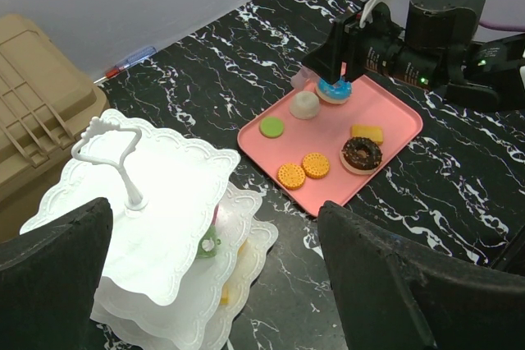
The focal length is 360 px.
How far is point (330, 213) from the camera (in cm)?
13.4
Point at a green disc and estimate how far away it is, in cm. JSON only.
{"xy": [270, 125], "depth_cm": 65.7}
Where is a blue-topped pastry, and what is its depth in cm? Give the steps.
Position in the image: (335, 93)
Endpoints: (316, 90), (350, 93)
Size in the image = sqrt((350 - 316)**2 + (93 - 90)**2) = 34 px
True size ~ 6.5 cm
Depth = focal length * true size / size in the image = 360 * 6.5 / 34 = 68.8 cm
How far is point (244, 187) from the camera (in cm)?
60.7
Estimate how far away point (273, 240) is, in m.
0.535
